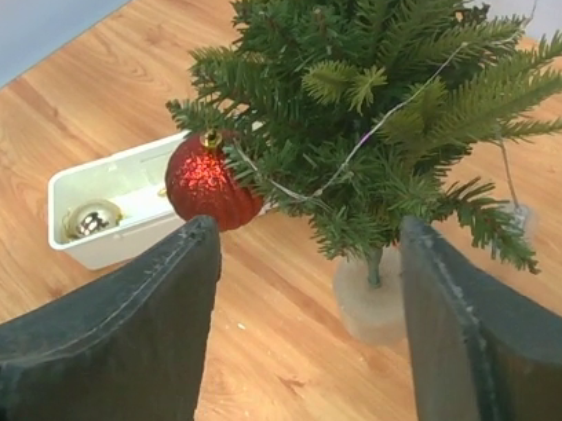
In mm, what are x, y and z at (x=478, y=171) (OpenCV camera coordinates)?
(209, -41, 607)

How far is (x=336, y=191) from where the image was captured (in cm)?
28.1

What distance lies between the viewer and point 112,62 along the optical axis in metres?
0.823

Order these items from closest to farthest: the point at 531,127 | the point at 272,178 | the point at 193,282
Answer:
the point at 193,282, the point at 272,178, the point at 531,127

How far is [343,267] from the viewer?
0.519m

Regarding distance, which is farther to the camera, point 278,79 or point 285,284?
point 285,284

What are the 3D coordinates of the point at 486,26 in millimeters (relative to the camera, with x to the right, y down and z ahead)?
(94, -84, 257)

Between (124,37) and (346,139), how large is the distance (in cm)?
64.3

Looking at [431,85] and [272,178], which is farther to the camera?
[272,178]

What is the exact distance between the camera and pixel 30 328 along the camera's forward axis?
8.4cm

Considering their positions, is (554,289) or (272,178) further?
(554,289)

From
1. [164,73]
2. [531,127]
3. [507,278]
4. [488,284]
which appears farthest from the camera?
[164,73]

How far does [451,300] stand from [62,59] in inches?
33.75

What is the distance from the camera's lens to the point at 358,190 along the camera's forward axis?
27.1 centimetres

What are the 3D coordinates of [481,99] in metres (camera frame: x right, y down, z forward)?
(0.090, -0.050, 0.255)

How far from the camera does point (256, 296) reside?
577mm

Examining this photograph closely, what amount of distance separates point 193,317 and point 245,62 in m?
0.189

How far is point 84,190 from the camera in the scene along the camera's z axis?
64.1 centimetres

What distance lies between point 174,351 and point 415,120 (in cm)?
19.2

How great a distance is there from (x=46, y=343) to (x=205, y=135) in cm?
23.7

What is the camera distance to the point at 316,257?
1.933ft

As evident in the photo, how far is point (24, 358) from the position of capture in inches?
2.59
